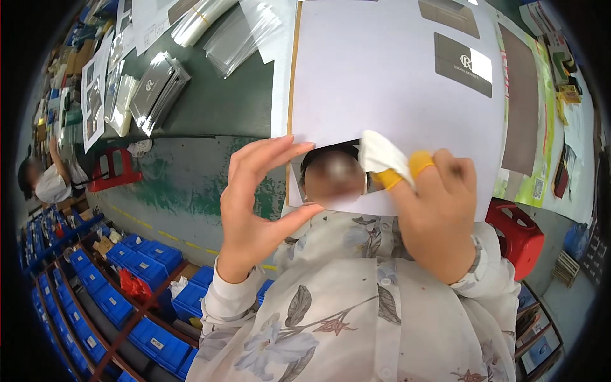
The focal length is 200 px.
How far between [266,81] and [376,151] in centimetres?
13.3

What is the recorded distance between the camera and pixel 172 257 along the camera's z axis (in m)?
1.19

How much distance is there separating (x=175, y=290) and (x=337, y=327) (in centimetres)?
154.0

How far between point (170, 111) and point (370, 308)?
1.143ft

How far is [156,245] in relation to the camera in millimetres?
1274

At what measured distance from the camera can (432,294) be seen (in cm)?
17.0

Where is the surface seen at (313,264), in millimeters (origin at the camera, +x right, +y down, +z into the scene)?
(0, 111, 300)

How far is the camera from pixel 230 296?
21.3 cm

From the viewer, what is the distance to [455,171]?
12.6cm

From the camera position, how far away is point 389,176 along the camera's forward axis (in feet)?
0.50

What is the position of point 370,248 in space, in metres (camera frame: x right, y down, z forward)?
(0.088, 0.081, 0.286)

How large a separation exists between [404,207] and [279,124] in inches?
5.68

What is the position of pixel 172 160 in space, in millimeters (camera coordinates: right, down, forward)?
(-922, -231, 1012)

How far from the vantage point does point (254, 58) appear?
16.7 centimetres

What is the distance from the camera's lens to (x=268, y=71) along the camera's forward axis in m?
0.17

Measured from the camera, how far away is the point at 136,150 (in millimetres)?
950
